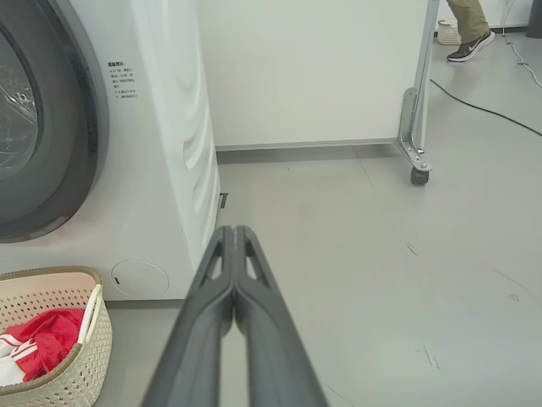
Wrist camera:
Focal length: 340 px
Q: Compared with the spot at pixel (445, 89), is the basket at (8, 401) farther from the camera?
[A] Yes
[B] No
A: B
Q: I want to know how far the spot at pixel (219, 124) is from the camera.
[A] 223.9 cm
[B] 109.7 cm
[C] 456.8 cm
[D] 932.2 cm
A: B
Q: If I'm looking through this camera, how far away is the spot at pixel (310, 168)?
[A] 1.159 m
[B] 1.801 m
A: A
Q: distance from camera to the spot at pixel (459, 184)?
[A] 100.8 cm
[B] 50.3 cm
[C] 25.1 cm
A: A
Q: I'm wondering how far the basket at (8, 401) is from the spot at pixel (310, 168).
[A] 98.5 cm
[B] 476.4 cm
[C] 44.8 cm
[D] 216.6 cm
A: A
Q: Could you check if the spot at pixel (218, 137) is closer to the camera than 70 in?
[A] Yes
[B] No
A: A
